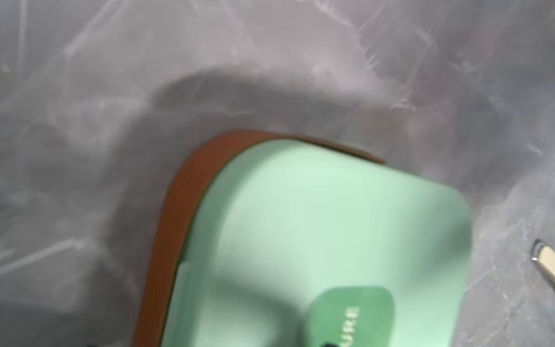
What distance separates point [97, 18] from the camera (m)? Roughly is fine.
I'd say 0.08 m.
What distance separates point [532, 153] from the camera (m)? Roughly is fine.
I'd say 0.23 m.
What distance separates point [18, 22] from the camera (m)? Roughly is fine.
I'd say 0.07 m.
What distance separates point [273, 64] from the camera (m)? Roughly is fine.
I'd say 0.12 m.
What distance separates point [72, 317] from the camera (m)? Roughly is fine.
I'd say 0.09 m.
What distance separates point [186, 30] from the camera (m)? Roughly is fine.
I'd say 0.10 m.
